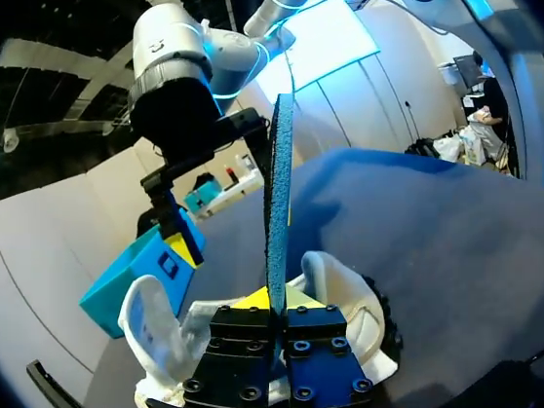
[request] farther from camera: the insole at pixel (x=279, y=204) or the surface at (x=242, y=256)?
[reply] Of the insole at pixel (x=279, y=204) and the surface at (x=242, y=256), the one sitting further away is the surface at (x=242, y=256).
[request] Which sits further from the lens, the surface at (x=323, y=135) or the surface at (x=417, y=331)?
[reply] Given the surface at (x=417, y=331) and the surface at (x=323, y=135), the farther one from the lens is the surface at (x=323, y=135).
[request] From this vantage point, how far off is the shoe at pixel (x=334, y=280)?
[reply] Seen from the camera, the shoe at pixel (x=334, y=280) lies at a depth of 4.1 inches.
[request] What is the true 3D distance from the shoe at pixel (x=334, y=280) to the surface at (x=417, y=331)?
[reply] The distance from the shoe at pixel (x=334, y=280) to the surface at (x=417, y=331) is 4.8 inches.
[request] Checking: how far is the surface at (x=391, y=260) from my camera right now?
[reply] The estimated depth of the surface at (x=391, y=260) from the camera is 8.5 inches.
[request] What's the depth of the surface at (x=418, y=132) in this frame?
[reply] The depth of the surface at (x=418, y=132) is 74.3 inches.
[request] Are the camera and the surface at (x=360, y=60) separated by more than 26 inches? (Y/N)
[reply] Y
